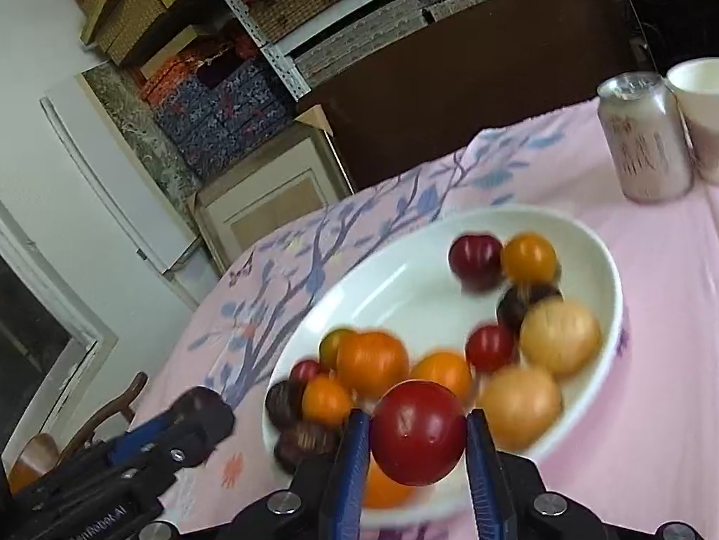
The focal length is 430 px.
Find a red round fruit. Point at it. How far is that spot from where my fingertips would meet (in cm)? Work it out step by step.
Where the fingertips would meet: at (422, 432), depth ≈ 12.9 cm
Red round fruit: at (418, 432), depth ≈ 11.9 cm
Forward = object depth - fingertip depth = 11.9 - 12.9 = -1.0 cm
Right of the fingertips ≈ -0.1 cm
Down from the fingertips ≈ -0.3 cm
Total distance = sqrt(forward^2 + right^2 + down^2) = sqrt((-1.0)^2 + (-0.1)^2 + (-0.3)^2) = 1.0 cm
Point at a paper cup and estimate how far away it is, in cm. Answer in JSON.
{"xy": [718, 119], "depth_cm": 22.3}
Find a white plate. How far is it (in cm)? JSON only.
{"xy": [417, 277], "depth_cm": 36.6}
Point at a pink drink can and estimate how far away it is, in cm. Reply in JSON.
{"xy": [644, 137], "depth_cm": 26.0}
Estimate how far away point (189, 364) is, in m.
0.51
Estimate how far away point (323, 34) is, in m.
1.02
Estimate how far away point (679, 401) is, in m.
0.19
